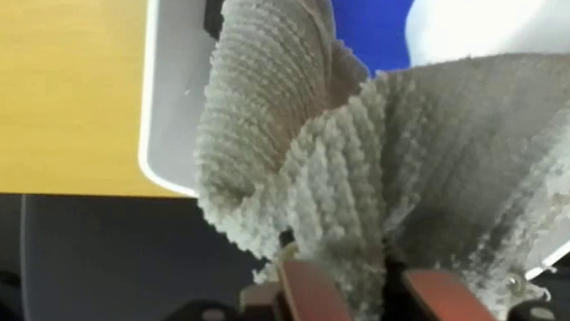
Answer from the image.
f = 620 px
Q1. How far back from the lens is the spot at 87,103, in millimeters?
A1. 635 mm

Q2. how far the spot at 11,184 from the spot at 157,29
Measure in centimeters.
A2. 55.5 cm

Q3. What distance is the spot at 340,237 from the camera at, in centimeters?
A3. 14.0 cm

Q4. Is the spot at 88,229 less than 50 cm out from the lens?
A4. no

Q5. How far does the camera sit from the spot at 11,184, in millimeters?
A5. 787 mm

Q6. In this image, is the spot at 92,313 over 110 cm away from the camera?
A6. no

